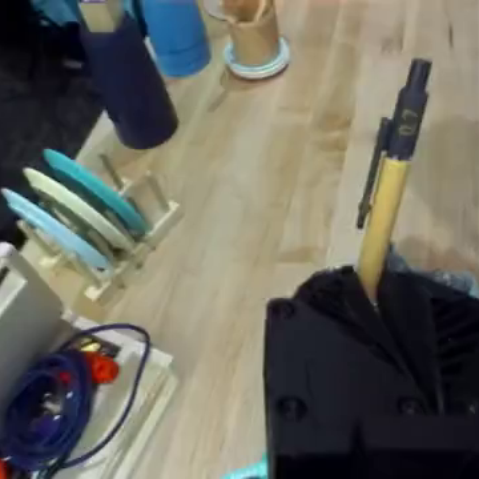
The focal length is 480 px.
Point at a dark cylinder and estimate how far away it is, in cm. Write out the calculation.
Location: (127, 79)
Edge pixels: (106, 33), (156, 144)
Apparent size = sqrt((156 - 106)**2 + (144 - 33)**2) = 122 px
Physical size ~ 13.1 cm
Distance from the camera = focal length * physical size / apparent size = 480 * 13.1 / 122 = 51.5 cm
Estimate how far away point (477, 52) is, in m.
0.592
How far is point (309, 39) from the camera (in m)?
0.649
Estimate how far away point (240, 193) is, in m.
0.515
